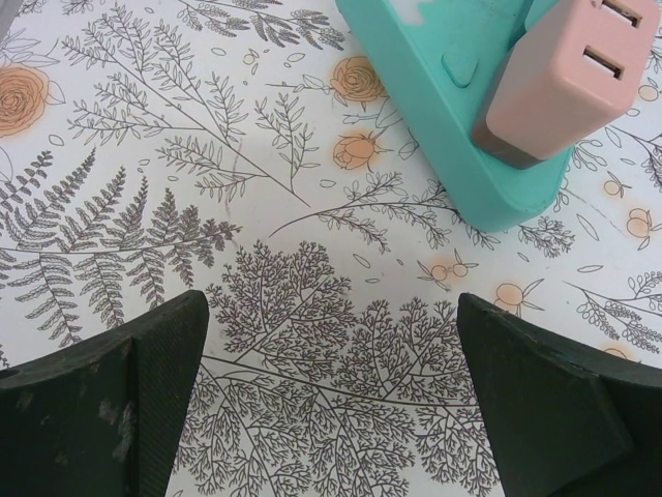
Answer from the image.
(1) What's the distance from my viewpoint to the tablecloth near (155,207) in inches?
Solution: 7.3 inches
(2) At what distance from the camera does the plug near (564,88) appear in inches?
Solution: 4.3 inches
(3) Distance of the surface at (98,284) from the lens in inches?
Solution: 7.0 inches
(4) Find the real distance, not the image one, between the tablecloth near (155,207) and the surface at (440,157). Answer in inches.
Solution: 5.0 inches
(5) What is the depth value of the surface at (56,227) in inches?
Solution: 7.3 inches
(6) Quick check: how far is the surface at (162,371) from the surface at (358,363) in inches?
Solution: 3.2 inches
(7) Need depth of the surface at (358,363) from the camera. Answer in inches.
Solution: 6.5 inches
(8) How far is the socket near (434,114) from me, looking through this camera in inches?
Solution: 6.1 inches
